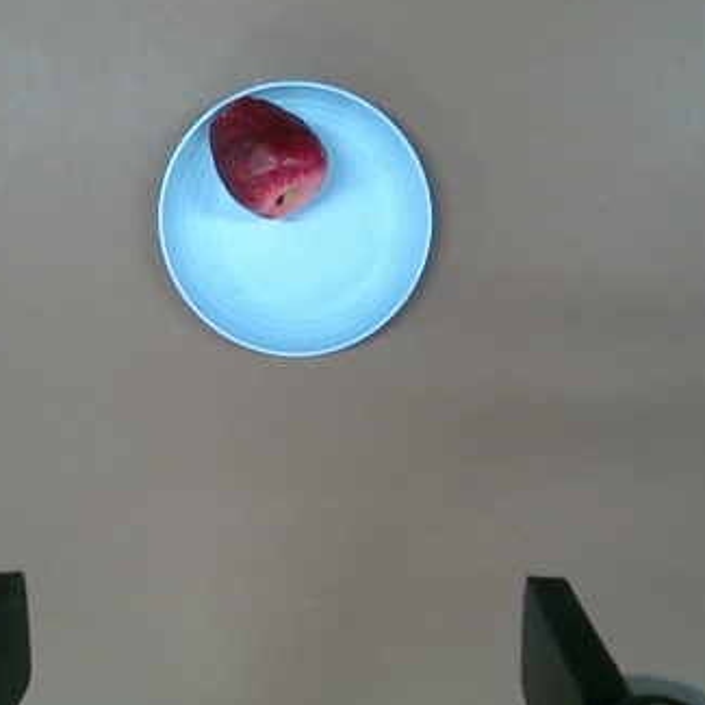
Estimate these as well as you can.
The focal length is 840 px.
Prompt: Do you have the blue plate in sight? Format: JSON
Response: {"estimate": true}

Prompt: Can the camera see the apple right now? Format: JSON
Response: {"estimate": true}

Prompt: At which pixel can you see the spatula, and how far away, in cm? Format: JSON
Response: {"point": null, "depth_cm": null}

